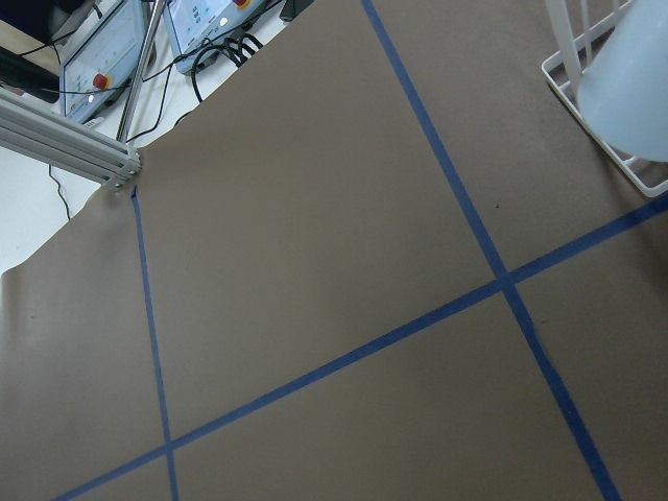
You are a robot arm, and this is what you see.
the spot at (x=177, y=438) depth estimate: 0.514 m
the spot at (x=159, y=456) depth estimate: 0.523 m
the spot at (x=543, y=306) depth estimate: 0.342 m
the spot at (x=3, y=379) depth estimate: 0.763 m
